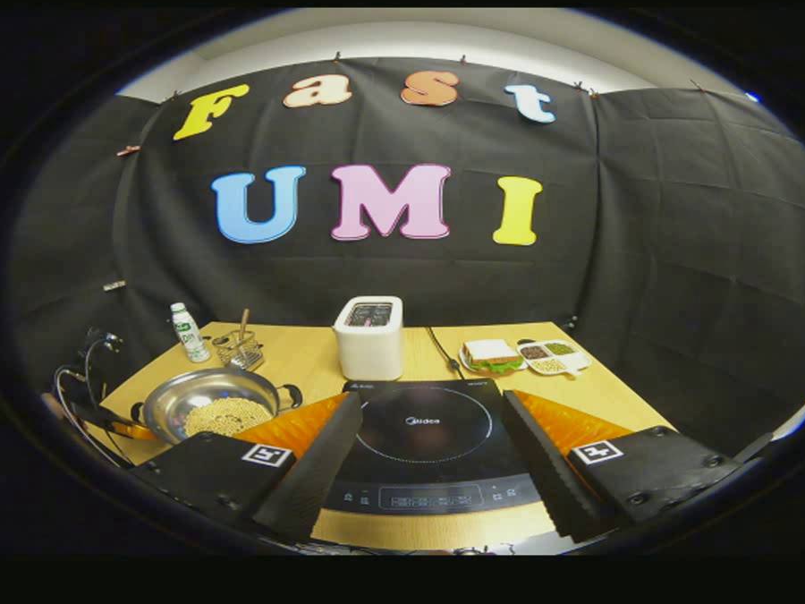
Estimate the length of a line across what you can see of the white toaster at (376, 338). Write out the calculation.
True span: about 12.1 cm
Endpoints: (336, 339), (402, 338)
Span in the image = sqrt((402 - 336)^2 + (339 - 338)^2) = 66 px
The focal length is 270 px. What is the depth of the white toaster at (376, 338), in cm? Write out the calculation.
Depth = focal length * true span / span in the image = 270 * 12.1 / 66 = 49.5 cm
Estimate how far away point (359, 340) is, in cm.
47.3
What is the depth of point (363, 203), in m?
0.787
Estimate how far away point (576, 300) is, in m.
1.040
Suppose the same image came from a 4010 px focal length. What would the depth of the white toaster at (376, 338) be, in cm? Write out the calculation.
Depth = focal length * true span / span in the image = 4010 * 12.1 / 66 = 735.2 cm
